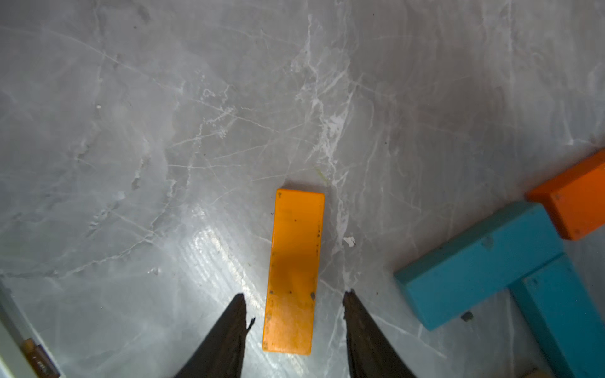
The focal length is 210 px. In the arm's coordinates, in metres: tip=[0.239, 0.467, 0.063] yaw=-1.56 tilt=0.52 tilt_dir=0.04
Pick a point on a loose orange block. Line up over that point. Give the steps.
Loose orange block: at (294, 271)
Spot straight below the gripper: (298, 282)
Offset right in the image ≈ -0.002 m
Offset up in the image ≈ 0.006 m
Image right, in the arm's axes = (cos(yaw), sin(yaw)) = (cos(-1.56), sin(-1.56)) = (0.011, -1.000)
Image up, in the arm's axes = (-sin(yaw), cos(yaw)) = (1.000, 0.011)
Move = offset right * image right + offset up * image up = -0.002 * (0.011, -1.000) + 0.006 * (1.000, 0.011) = (0.006, 0.002) m
Target = tip + move = (0.239, 0.467) + (0.006, 0.002) = (0.245, 0.469) m
Distance to move = sqrt(0.006^2 + 0.002^2) = 0.006 m
Lined up already (within 0.02 m)? 0.006 < 0.02, so yes
